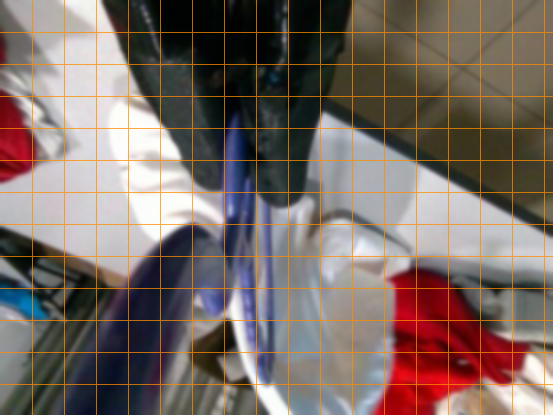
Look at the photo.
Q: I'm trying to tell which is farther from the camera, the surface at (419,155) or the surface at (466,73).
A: The more distant is the surface at (466,73).
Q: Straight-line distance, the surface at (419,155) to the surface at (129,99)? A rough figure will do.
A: Best guess: 0.24 m.
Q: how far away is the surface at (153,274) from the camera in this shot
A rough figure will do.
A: 0.05 m from the camera.
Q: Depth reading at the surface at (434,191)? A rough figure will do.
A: I'd estimate 0.29 m.
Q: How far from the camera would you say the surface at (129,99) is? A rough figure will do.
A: Its depth is about 0.29 m.
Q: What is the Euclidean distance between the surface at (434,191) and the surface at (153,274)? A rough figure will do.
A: About 0.29 m apart.
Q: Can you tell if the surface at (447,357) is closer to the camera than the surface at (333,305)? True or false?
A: False
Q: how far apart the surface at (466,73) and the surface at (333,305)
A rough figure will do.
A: Around 0.86 m.
